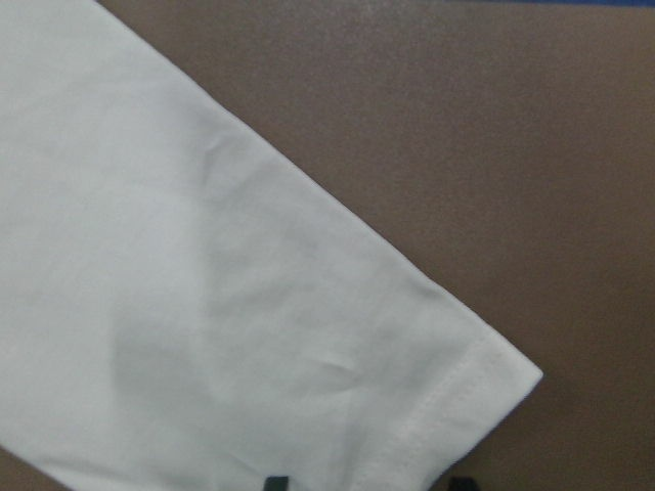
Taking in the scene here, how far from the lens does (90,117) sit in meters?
0.15

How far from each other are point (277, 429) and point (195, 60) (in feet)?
0.39

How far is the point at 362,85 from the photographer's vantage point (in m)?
0.15

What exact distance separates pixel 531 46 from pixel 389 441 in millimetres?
128

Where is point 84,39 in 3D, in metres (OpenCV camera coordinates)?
(-0.076, -0.064, 0.147)

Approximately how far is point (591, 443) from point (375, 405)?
6.9 centimetres

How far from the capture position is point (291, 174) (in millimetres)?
148

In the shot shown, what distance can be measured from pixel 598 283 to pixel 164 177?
0.455 ft

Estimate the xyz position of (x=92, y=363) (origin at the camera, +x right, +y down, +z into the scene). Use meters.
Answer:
(-0.075, 0.038, 0.150)

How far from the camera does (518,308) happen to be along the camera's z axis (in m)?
0.15

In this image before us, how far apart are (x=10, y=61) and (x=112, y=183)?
1.98 inches

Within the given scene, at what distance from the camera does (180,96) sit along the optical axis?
0.484 ft

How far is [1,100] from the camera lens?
0.488 ft

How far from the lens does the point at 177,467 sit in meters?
0.15

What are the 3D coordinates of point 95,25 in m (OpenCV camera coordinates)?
(-0.073, -0.068, 0.147)

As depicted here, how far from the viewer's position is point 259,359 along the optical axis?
0.491ft

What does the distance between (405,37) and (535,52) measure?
4.0cm

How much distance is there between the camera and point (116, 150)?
148 millimetres
